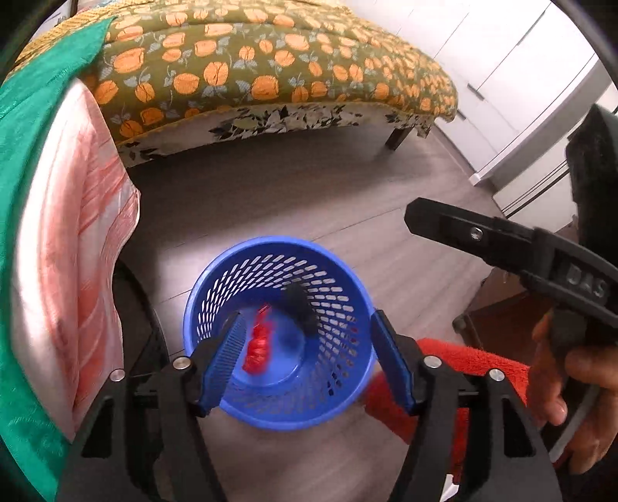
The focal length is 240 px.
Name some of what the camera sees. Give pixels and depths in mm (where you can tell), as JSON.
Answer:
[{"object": "red plastic bag", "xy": [257, 346], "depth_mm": 401}, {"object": "pink striped cloth", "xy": [73, 247]}, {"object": "blue perforated basket", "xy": [232, 270], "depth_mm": 326}, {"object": "orange-patterned cover", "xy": [270, 66], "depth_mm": 296}]

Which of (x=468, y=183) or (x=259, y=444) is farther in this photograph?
(x=468, y=183)

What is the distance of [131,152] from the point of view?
0.35m

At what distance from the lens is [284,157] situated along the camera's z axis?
731 millimetres

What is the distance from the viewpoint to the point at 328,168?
77.6cm

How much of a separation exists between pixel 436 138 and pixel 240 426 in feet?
6.10

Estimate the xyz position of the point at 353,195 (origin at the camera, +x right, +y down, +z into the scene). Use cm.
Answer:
(14.9, -21.1, 76.5)

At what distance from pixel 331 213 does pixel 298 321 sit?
34.9 cm

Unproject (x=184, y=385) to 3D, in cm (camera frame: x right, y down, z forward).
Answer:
(-4.1, 4.1, 6.1)

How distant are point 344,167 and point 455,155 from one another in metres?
1.07

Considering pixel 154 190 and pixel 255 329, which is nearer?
pixel 255 329

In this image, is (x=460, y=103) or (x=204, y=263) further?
(x=460, y=103)

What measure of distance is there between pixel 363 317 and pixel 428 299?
498 millimetres

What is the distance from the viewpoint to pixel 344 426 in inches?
18.43

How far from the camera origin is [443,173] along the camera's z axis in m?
1.12

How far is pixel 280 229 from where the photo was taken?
0.62 metres

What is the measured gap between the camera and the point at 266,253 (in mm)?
339

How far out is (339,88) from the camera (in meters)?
0.38
